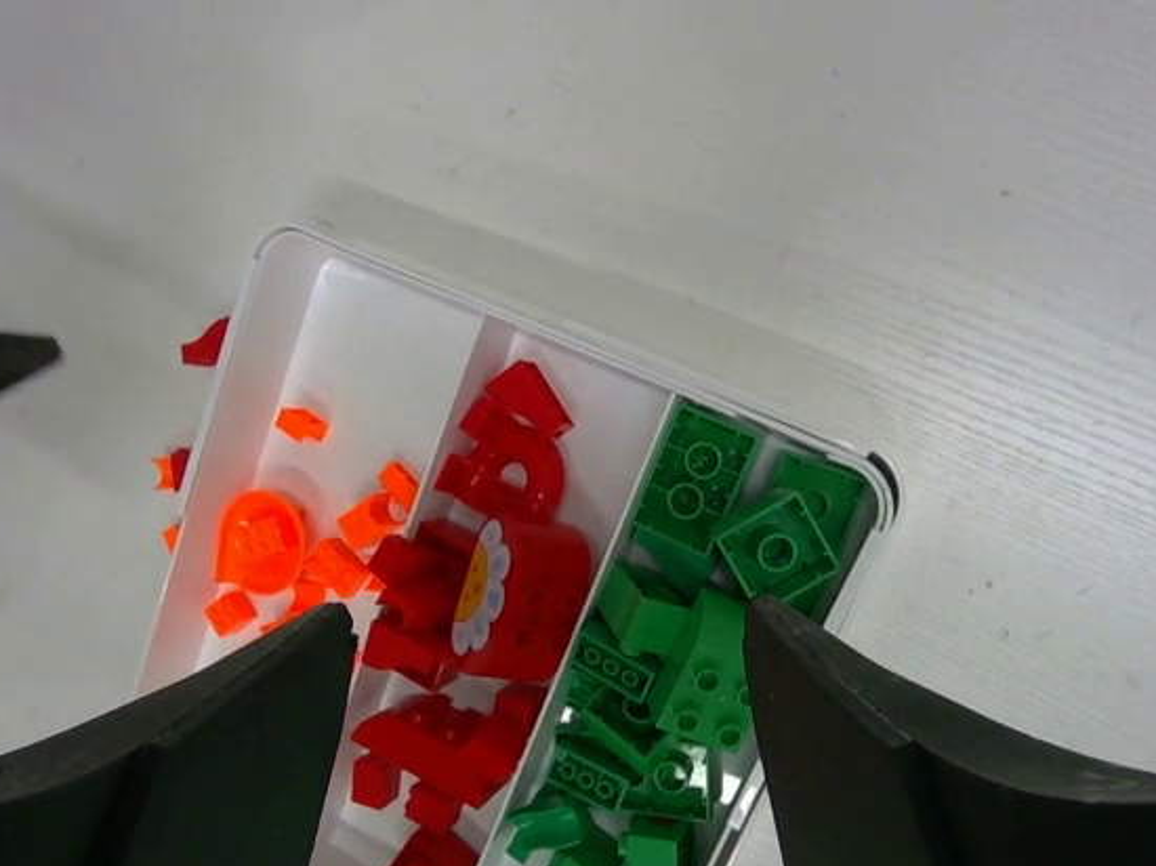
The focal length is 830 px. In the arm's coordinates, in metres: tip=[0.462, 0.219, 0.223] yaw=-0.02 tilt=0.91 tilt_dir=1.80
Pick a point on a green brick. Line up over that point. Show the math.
Green brick: pixel (774, 547)
Spot straight below the gripper: (696, 560)
Error right in the image ~ 0.029 m
Error up in the image ~ 0.006 m
Image right, in the arm's axes = (cos(yaw), sin(yaw)) = (cos(-0.02), sin(-0.02)) = (1.000, -0.020)
Image up, in the arm's axes = (-sin(yaw), cos(yaw)) = (0.020, 1.000)
Move = error right * image right + error up * image up = 0.029 * (1.000, -0.020) + 0.006 * (0.020, 1.000) = (0.029, 0.005) m
Goal = tip + move = (0.462, 0.219) + (0.029, 0.005) = (0.491, 0.224) m
Distance to move = sqrt(0.029**2 + 0.005**2) = 0.029 m
Lined up before moving (within 0.02 m)? 0.029 >= 0.02, so no
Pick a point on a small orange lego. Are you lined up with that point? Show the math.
Small orange lego: pixel (299, 421)
Spot straight below the gripper: (696, 560)
Error right in the image ~ -0.175 m
Error up in the image ~ 0.060 m
Image right, in the arm's axes = (cos(yaw), sin(yaw)) = (cos(-0.02), sin(-0.02)) = (1.000, -0.020)
Image up, in the arm's axes = (-sin(yaw), cos(yaw)) = (0.020, 1.000)
Move = error right * image right + error up * image up = -0.175 * (1.000, -0.020) + 0.060 * (0.020, 1.000) = (-0.174, 0.064) m
Goal = tip + move = (0.462, 0.219) + (-0.174, 0.064) = (0.288, 0.283) m
Distance to move = sqrt((-0.174)**2 + 0.064**2) = 0.185 m
Lined up (within 0.02 m)? 0.185 >= 0.02, so no
